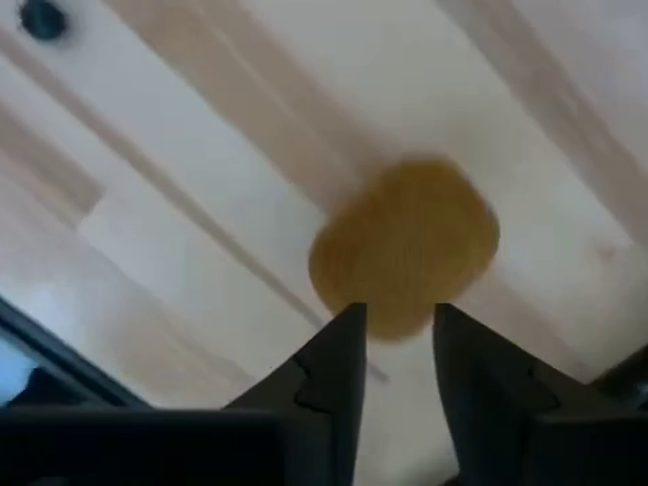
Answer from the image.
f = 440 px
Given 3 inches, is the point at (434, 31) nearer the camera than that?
No

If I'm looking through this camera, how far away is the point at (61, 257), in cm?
About 21.5 centimetres

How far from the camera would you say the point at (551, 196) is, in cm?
About 18.0 centimetres

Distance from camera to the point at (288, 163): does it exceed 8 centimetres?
Yes

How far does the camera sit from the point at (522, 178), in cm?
About 17.9 centimetres

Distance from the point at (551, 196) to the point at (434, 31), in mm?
About 83 millimetres

